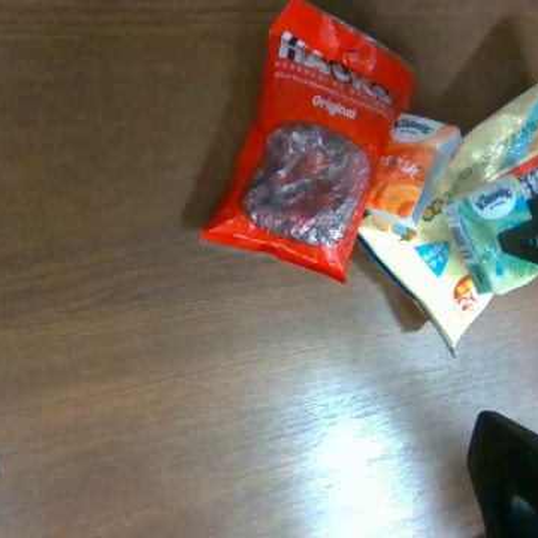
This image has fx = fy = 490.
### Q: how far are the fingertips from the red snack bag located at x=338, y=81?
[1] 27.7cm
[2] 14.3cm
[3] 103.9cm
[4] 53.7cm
[1] 27.7cm

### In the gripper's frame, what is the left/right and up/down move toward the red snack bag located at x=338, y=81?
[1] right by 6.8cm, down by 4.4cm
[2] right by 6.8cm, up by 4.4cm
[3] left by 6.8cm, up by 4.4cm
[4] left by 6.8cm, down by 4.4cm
[2] right by 6.8cm, up by 4.4cm

